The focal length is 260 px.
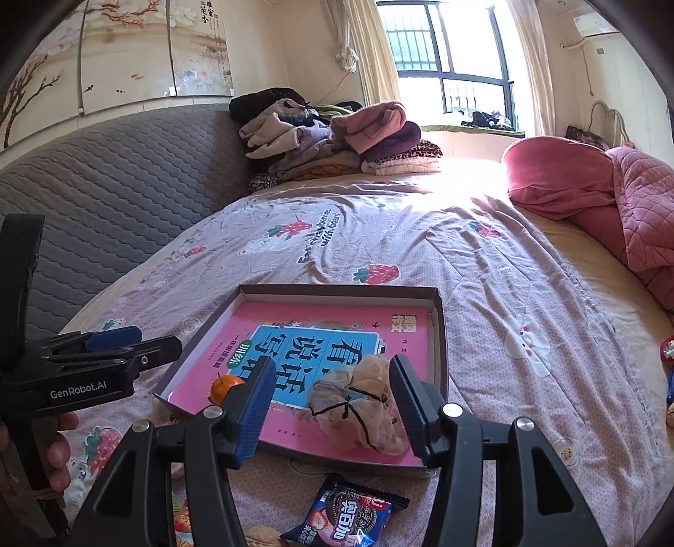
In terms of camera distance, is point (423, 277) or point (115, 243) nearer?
point (423, 277)

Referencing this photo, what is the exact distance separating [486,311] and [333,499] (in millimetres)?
282

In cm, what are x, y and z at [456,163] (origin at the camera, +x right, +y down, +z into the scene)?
(65.5, -70.3, 114.3)

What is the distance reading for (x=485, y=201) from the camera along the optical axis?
21.98 inches

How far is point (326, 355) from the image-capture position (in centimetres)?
29.0

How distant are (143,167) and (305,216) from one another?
2.241ft

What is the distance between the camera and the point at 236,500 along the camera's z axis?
0.154 meters

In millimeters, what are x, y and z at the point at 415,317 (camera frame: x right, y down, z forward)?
(101, 29, 313)

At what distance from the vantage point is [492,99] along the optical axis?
6.824ft

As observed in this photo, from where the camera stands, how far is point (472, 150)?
2095 millimetres

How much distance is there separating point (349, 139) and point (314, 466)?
120.5cm

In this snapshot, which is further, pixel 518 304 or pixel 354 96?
pixel 354 96

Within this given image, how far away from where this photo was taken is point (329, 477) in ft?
0.539

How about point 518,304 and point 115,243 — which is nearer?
point 518,304

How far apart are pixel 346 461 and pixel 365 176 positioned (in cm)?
111.3

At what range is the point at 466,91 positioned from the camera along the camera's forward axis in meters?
2.146

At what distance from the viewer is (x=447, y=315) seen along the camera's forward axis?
12.30 inches
